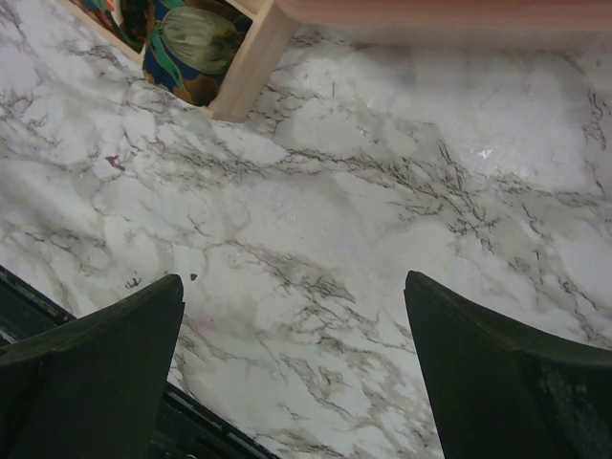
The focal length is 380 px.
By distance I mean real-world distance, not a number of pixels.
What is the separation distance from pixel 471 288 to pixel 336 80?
0.673 ft

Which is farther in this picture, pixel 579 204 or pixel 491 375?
pixel 579 204

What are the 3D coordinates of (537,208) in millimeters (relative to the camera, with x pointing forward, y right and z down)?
(283, 174, -17)

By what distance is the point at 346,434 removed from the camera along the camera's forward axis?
0.374 meters

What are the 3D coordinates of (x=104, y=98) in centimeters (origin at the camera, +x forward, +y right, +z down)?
(38.3, -21.0, -13.6)

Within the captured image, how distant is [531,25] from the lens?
0.167 metres

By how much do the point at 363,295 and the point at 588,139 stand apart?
20.8cm

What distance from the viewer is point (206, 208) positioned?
1.221ft

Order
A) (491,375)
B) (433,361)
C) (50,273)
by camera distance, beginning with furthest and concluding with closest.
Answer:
(50,273)
(433,361)
(491,375)

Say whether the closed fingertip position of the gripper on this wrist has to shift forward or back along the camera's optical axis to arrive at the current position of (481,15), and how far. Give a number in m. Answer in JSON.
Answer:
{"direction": "forward", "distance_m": 0.021}

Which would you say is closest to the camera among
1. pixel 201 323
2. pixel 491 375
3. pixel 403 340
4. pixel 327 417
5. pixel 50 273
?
pixel 491 375

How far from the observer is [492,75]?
0.902 feet

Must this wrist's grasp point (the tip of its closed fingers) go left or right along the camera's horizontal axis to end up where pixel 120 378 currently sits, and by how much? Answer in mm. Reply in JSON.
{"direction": "left", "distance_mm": 43}

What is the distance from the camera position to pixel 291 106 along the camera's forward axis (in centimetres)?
32.5

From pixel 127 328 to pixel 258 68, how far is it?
0.833 ft

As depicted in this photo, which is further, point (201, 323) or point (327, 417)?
point (201, 323)

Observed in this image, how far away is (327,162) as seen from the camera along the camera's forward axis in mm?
325

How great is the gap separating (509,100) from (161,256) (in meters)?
0.354

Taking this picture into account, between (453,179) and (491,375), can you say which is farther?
(453,179)

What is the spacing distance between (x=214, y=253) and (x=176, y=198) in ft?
0.225

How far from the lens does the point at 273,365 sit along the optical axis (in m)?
0.385

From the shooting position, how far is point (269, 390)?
15.46 inches

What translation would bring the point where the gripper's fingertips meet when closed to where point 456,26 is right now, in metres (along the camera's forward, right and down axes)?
(0.029, 0.077, -0.118)

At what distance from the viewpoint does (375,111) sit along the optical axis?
1.001 ft

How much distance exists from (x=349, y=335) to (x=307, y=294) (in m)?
0.055

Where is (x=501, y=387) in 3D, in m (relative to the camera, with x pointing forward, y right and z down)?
(0.075, 0.039, 0.031)

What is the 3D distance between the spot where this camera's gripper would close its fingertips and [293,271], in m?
0.208
